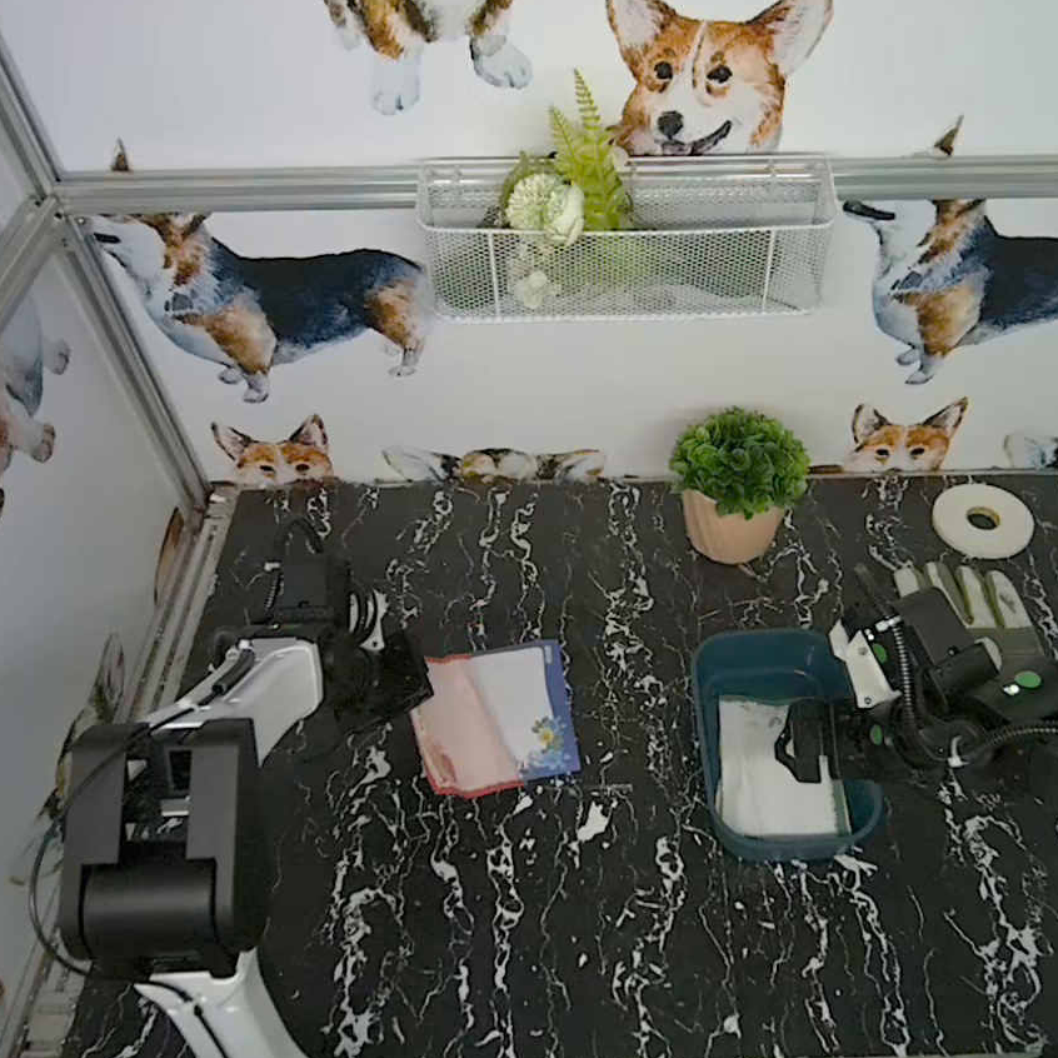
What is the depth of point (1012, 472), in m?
1.27
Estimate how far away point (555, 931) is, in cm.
86.9
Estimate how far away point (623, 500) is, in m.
1.23
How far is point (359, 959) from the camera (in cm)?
85.4
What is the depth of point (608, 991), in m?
0.83
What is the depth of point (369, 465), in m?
1.26
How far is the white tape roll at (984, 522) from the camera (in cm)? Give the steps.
Endpoints: (932, 522), (1036, 522)
Real size ≈ 13.2 cm
Size in the image = 1036 - 932 = 104 px
Focal length ≈ 930 px
Distance from the camera = focal length × real size / size in the image = 930 × 13.2 / 104 = 118.0 cm
